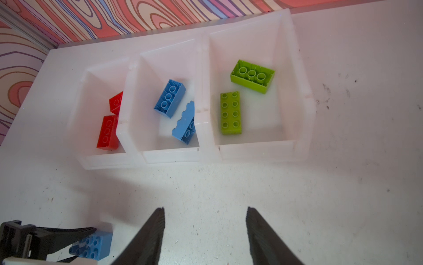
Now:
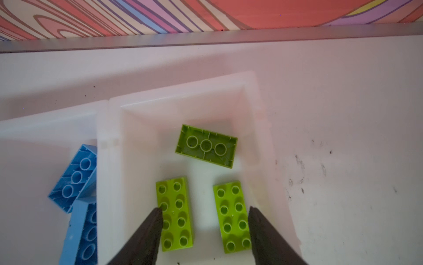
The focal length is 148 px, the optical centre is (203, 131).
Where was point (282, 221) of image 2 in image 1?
[301, 79]
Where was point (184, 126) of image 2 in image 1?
[239, 60]
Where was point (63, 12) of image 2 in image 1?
[166, 9]
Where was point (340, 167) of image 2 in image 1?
[364, 91]
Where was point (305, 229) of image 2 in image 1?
[328, 133]
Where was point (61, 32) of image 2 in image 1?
[160, 24]
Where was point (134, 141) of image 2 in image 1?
[212, 58]
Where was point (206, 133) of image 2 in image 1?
[253, 66]
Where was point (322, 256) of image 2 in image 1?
[342, 151]
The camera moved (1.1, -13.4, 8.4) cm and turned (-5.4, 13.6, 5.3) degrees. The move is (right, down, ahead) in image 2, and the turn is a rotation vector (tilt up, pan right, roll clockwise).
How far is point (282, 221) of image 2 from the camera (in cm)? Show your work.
In image 1: (301, 79)
Lens distortion: small, but non-square pixels can throw off triangulation
Depth ≈ 9.7 cm
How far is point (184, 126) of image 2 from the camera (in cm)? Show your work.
In image 1: (239, 60)
Lens distortion: small, but non-square pixels can throw off triangulation
Depth ≈ 16.8 cm
